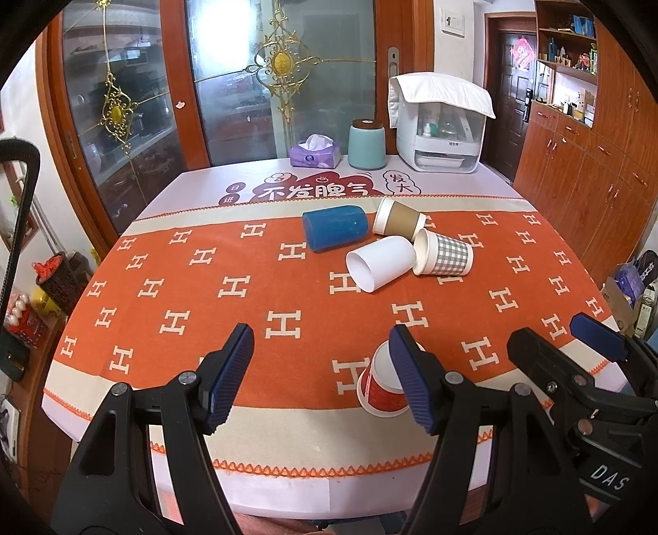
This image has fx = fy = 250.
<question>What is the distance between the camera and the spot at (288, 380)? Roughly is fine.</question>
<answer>It's about 0.27m away.</answer>
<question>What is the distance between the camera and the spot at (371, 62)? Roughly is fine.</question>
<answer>It's about 0.62m away.</answer>
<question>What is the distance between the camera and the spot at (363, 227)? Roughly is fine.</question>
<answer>It's about 0.43m away.</answer>
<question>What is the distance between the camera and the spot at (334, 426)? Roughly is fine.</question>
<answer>It's about 0.23m away.</answer>
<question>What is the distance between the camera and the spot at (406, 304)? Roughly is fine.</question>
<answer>It's about 0.35m away.</answer>
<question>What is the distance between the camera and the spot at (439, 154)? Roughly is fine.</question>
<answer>It's about 0.64m away.</answer>
